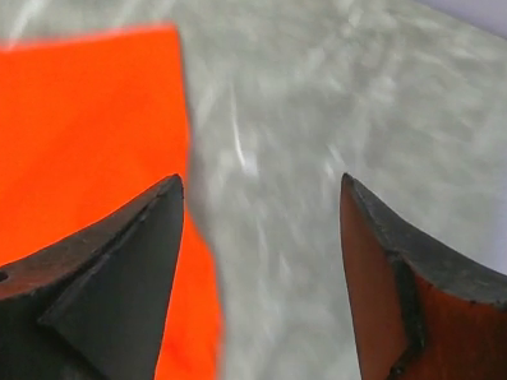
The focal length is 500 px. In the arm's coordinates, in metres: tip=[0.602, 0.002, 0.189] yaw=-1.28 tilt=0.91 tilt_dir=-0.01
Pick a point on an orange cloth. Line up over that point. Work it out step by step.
Orange cloth: at (4, 149)
Going straight down, the gripper lands at: (176, 152)
Gap right in the picture ≈ -0.094 m
Gap up in the picture ≈ 0.004 m
Picture right, in the arm's axes = (cos(yaw), sin(yaw)) = (cos(-1.28), sin(-1.28)) = (0.287, -0.958)
Picture up, in the arm's axes = (-sin(yaw), cos(yaw)) = (0.958, 0.287)
Move = gap right · picture right + gap up · picture up = -0.094 · (0.287, -0.958) + 0.004 · (0.958, 0.287) = (-0.023, 0.091) m
Target = tip + move = (0.602, 0.002) + (-0.023, 0.091) = (0.579, 0.093) m
Length of the move = √((-0.023)² + 0.091²) = 0.094 m
Lined up already (within 0.02 m)? 0.094 ≥ 0.02, so no
